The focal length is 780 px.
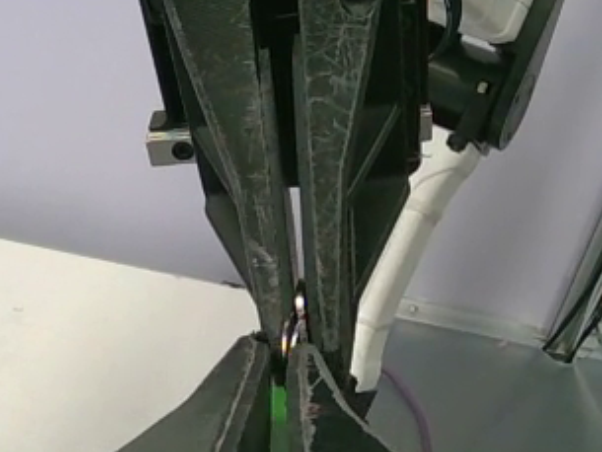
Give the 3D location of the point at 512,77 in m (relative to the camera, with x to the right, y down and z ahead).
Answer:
(0.138, -0.096, 0.512)

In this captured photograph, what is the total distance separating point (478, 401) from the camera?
77.0 centimetres

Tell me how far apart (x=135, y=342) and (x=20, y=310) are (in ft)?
0.41

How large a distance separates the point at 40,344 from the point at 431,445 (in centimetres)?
38.7

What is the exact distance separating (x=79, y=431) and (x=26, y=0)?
0.42 meters

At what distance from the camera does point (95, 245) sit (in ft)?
3.02

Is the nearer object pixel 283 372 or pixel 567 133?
pixel 283 372

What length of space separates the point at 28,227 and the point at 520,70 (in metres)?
0.63

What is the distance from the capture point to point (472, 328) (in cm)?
86.3

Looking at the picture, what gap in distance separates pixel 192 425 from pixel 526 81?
1.557 ft

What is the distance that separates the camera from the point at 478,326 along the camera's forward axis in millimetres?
865

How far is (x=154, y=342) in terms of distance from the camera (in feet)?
2.54

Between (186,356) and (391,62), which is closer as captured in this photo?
(391,62)

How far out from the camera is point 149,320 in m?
0.80

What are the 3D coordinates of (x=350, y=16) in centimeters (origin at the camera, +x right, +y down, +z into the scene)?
(1.0, -4.3, 16.3)

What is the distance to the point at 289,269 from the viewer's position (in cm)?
15.9

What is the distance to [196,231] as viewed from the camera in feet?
2.91

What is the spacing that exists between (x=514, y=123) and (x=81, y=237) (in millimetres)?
561

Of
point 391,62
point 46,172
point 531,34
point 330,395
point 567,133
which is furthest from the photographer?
point 46,172

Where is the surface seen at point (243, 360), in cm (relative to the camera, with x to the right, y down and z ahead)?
(-1.0, 2.3, 13.1)

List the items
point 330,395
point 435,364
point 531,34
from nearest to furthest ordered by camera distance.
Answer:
point 330,395
point 531,34
point 435,364

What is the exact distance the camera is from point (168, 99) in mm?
210

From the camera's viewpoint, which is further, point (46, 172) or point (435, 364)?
point (46, 172)
